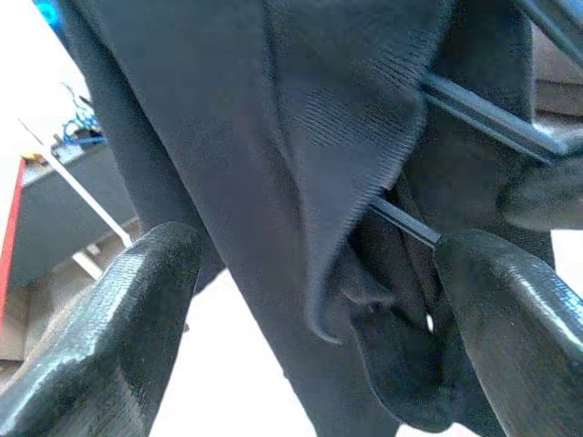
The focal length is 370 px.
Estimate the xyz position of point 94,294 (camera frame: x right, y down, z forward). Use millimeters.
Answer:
(-35, 13, 63)

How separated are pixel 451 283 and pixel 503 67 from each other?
55 mm

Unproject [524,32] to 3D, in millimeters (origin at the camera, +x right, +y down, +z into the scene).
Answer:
(56, -45, 90)

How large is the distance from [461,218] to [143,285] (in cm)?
10.1

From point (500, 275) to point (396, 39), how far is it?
5.4 cm

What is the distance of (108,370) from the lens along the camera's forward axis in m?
0.055

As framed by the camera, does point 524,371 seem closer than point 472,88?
Yes

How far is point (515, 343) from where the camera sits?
0.066 m

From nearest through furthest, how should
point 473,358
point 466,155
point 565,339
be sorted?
1. point 565,339
2. point 473,358
3. point 466,155

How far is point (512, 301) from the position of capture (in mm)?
67

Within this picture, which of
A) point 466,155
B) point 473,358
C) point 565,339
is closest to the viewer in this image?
point 565,339

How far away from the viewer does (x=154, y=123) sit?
15.2 cm

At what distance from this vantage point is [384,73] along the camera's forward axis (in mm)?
84

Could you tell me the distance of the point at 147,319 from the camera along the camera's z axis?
64mm

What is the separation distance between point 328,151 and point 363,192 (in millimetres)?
14

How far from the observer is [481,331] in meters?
0.078

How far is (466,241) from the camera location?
0.087 m

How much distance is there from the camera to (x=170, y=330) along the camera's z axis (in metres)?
0.076

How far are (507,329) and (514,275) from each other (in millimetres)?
10

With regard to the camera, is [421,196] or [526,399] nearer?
[526,399]

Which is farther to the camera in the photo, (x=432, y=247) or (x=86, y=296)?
(x=432, y=247)

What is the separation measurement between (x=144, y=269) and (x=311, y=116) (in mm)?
57

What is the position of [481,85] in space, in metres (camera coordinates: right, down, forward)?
(0.048, -0.034, 0.094)
